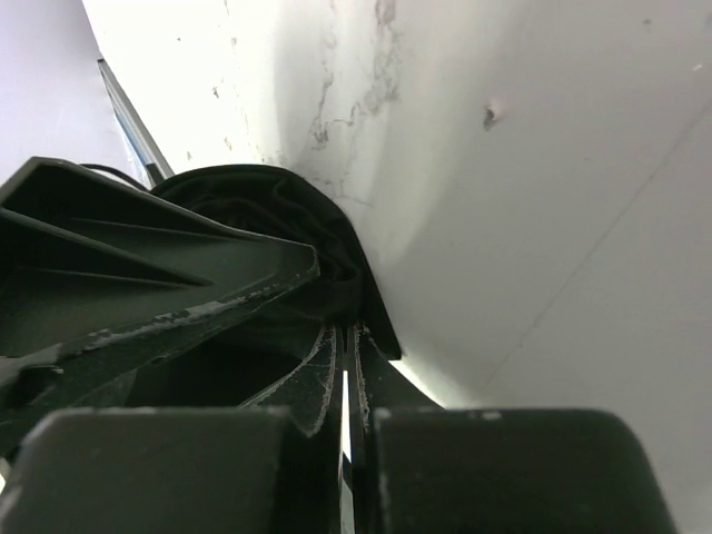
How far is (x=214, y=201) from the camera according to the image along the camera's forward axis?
15.7 cm

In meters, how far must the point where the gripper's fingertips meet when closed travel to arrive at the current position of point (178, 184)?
0.085

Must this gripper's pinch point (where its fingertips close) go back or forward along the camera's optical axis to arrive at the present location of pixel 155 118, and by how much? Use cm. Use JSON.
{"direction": "forward", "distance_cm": 22.6}

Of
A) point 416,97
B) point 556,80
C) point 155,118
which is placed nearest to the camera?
point 556,80

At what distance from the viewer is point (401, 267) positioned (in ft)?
0.400

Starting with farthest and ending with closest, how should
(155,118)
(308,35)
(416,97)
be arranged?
(155,118) → (308,35) → (416,97)

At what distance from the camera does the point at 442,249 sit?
0.103 meters

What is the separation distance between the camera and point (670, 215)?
57 mm

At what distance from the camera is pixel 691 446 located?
68 millimetres

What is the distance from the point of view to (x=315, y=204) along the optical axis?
0.476 ft

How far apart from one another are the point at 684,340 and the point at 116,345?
102mm

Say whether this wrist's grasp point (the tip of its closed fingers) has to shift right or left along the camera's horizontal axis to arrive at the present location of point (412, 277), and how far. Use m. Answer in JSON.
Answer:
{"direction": "right", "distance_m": 0.018}

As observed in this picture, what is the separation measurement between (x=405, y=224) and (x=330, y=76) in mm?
44

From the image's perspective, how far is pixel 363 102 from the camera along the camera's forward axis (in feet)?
0.348

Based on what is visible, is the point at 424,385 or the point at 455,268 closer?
the point at 455,268

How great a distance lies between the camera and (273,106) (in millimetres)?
153

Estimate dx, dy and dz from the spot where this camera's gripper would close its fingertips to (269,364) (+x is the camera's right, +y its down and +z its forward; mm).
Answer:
(-28, 13, 4)

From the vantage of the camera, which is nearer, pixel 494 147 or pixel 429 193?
pixel 494 147

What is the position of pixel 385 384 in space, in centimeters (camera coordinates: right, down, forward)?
(0.7, 2.4, 8.9)

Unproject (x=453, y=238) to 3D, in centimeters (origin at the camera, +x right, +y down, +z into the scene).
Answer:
(2.2, -0.7, 9.8)

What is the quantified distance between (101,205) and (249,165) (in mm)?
57

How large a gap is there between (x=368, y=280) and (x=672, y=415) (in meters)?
0.085

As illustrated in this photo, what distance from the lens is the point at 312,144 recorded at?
0.139 meters

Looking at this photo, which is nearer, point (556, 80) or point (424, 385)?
point (556, 80)

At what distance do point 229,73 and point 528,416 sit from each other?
0.593ft

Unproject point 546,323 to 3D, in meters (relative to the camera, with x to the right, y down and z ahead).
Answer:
(0.037, 0.011, 0.083)

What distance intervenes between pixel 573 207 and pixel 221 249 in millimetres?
93
